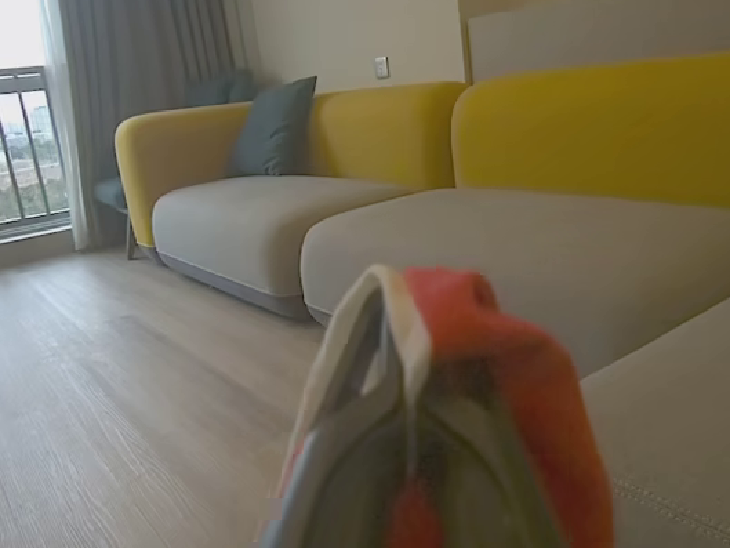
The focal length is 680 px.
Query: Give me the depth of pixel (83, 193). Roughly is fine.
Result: 356 cm
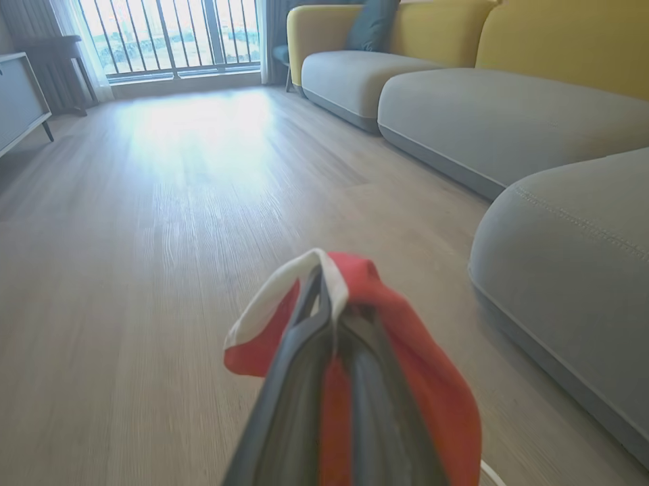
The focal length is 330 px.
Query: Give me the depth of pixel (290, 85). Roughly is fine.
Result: 314 cm
